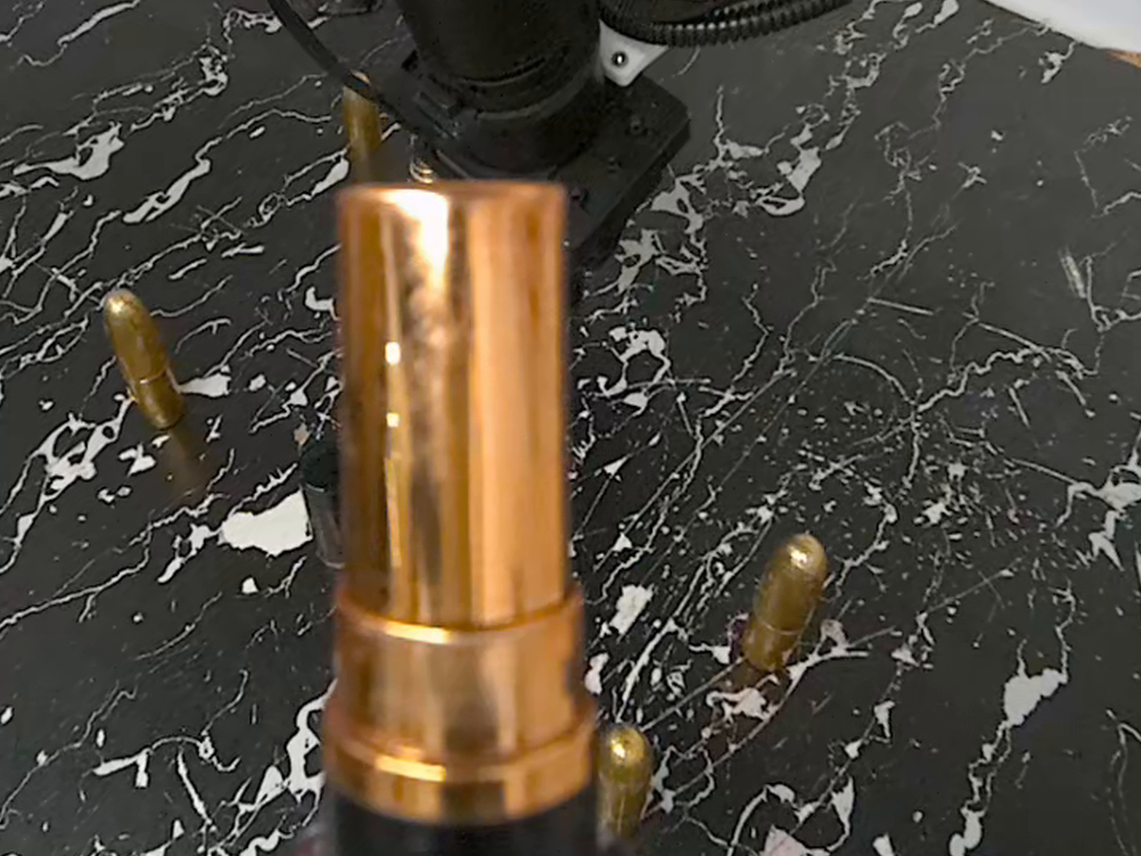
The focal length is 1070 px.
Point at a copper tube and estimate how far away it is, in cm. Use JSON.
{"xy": [443, 554], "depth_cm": 6.3}
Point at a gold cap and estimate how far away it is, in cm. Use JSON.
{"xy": [761, 653], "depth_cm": 38.2}
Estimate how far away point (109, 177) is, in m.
0.56
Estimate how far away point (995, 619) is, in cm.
39.8
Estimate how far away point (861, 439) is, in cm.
44.7
